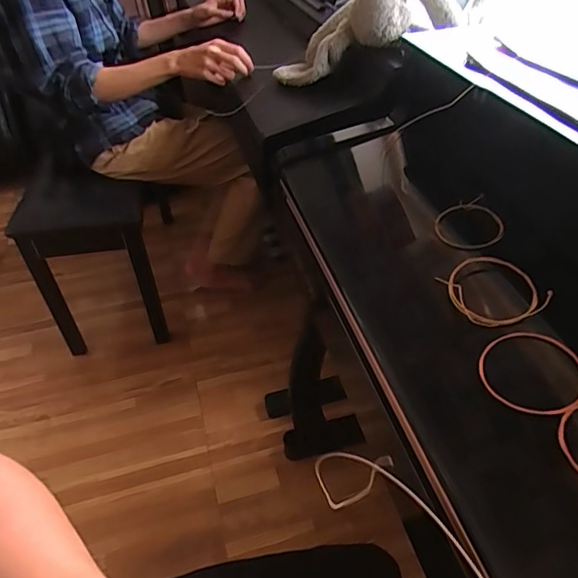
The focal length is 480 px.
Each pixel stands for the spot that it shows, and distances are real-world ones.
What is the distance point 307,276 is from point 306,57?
0.80 meters

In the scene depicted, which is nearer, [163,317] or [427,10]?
[427,10]

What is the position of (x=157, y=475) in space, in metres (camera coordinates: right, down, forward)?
(-0.315, 0.448, 1.155)

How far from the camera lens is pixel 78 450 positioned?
121.4 centimetres

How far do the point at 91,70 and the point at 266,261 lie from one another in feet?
2.77

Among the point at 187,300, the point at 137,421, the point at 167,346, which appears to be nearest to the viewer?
the point at 137,421

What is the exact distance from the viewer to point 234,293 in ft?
5.47

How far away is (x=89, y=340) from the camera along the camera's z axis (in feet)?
5.04

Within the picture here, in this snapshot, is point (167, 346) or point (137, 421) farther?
point (167, 346)

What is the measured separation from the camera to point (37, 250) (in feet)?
4.04

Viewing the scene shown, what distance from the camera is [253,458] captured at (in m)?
1.17

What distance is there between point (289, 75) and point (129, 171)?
0.60 meters

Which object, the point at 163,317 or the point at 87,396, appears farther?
the point at 163,317

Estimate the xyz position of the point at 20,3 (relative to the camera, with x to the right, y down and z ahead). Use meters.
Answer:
(-0.559, -0.594, 1.000)

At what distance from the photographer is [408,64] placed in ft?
2.24

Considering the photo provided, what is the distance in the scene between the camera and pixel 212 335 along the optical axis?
59.35 inches

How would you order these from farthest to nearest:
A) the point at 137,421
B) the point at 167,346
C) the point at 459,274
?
the point at 167,346
the point at 137,421
the point at 459,274

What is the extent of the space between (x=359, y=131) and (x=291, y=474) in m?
0.82

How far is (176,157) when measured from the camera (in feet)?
4.34

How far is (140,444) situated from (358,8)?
107.4cm

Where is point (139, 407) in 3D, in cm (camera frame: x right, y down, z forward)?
(-40.4, 32.0, 130.1)

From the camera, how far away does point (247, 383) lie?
1.35 meters

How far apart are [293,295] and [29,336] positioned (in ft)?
2.82
